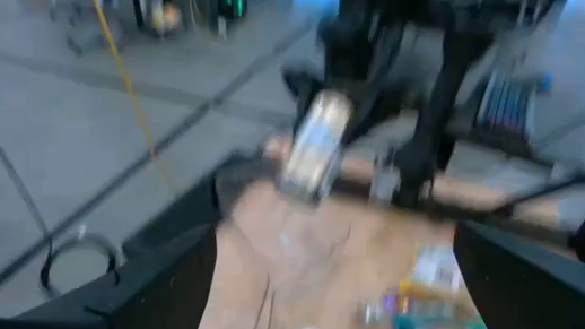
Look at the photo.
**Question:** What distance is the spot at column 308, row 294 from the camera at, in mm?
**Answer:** It's 638 millimetres away.

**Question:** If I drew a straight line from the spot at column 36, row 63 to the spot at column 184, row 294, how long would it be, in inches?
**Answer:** They're about 162.4 inches apart.

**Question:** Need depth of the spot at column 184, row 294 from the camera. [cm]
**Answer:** Approximately 8.5 centimetres.

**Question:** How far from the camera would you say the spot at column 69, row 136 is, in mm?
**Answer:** 2476 millimetres or so.

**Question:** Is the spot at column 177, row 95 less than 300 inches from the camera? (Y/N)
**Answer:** Y

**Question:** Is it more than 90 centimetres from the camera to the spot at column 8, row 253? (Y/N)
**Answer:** Y

